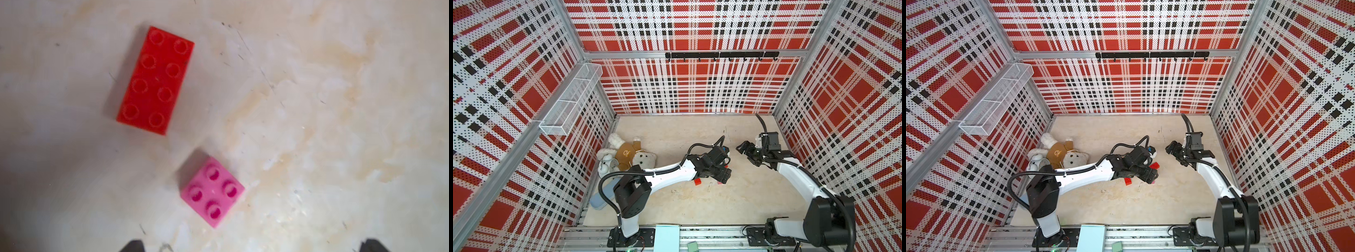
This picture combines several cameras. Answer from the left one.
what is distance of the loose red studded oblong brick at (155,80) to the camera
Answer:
Roughly 7.3 inches
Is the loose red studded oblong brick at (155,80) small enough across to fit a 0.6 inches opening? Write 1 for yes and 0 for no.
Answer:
0
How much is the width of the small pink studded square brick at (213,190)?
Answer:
Roughly 1.3 inches
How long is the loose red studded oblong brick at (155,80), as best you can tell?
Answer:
Roughly 2.5 inches
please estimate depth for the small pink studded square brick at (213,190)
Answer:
Roughly 7.2 inches
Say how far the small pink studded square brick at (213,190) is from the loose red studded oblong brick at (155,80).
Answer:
Roughly 3.1 inches
